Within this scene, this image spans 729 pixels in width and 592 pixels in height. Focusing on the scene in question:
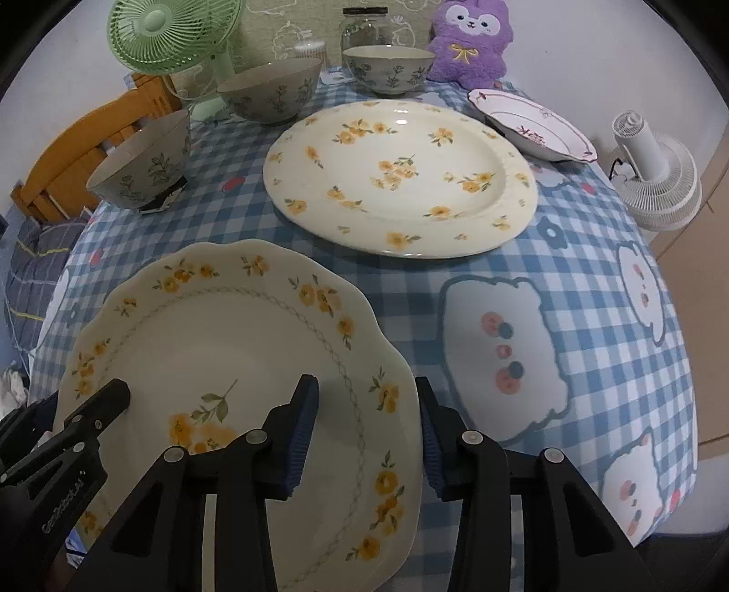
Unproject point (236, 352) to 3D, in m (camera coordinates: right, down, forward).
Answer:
(-0.068, 0.021, 0.139)

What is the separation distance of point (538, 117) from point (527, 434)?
0.402 metres

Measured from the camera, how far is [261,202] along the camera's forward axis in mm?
205

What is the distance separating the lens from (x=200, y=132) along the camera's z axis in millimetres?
289

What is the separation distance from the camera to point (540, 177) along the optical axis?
21.8 centimetres

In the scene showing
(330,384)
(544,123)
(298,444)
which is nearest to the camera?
(298,444)

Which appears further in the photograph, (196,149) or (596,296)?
(196,149)

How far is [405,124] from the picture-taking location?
0.730ft

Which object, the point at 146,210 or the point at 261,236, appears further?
the point at 146,210

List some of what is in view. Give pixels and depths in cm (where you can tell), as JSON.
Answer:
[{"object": "purple plush toy", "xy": [469, 41]}, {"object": "larger round floral plate", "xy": [401, 178], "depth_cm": 20.3}, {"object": "green fan", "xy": [173, 36]}, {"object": "pink-trimmed dish", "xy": [533, 125], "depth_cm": 26.7}, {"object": "glass jar", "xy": [364, 25]}]

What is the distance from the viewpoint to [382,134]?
8.83 inches

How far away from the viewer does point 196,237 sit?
19.3 centimetres

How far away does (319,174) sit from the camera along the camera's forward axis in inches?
7.51

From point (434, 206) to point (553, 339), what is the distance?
4.77 inches

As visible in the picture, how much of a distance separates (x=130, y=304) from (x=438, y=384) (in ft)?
0.628

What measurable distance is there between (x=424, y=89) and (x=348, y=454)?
454mm

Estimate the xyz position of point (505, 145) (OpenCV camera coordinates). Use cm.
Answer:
(12.3, -14.4, 18.7)

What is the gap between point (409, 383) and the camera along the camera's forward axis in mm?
102
